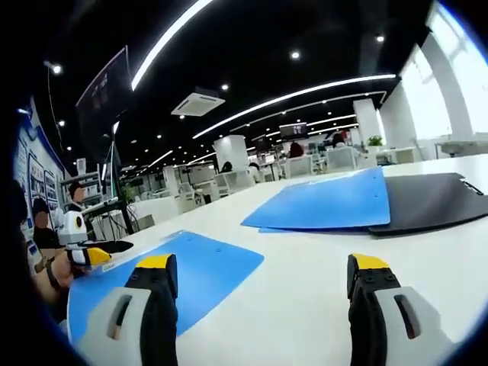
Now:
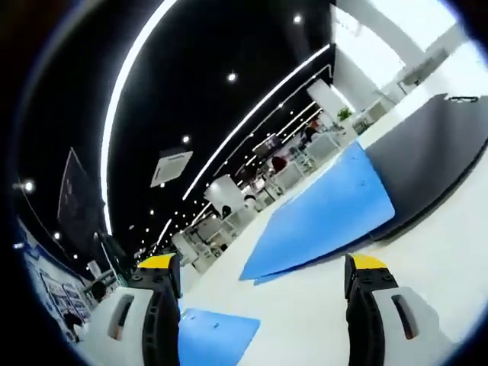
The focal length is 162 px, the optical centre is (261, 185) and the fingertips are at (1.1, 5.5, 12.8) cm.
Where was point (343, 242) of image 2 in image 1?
[342, 225]
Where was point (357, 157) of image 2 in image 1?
[378, 178]
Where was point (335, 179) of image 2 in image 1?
[352, 185]
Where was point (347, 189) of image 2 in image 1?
[360, 195]
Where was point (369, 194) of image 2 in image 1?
[376, 205]
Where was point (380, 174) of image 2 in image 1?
[389, 196]
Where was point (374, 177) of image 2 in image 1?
[385, 196]
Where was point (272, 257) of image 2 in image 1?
[279, 216]
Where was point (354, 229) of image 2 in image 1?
[357, 220]
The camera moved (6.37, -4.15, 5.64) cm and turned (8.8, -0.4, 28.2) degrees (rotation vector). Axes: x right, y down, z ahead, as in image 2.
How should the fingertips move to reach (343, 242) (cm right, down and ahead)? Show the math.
In image 1: (342, 225)
Lens distortion: too large to triangulate
Estimated depth ≈ 15.8 cm
Right of the camera ≈ 9.2 cm
Down from the camera ≈ 6.5 cm
From the fingertips = (right, down, depth) - fingertips = (9.2, 6.5, 15.8) - (1.1, 5.5, 12.8) = (8.1, 1.0, 3.0) cm
Would the fingertips close on that exact spot? no
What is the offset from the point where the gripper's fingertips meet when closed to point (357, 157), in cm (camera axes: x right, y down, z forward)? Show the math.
In image 1: (378, 178)
Lens distortion: too large to triangulate
Estimated depth ≈ 25.6 cm
Right of the camera ≈ 17.5 cm
Down from the camera ≈ -5.1 cm
From the fingertips = (right, down, depth) - fingertips = (17.5, -5.1, 25.6) - (1.1, 5.5, 12.8) = (16.4, -10.6, 12.8) cm
Would the fingertips close on that exact spot? no
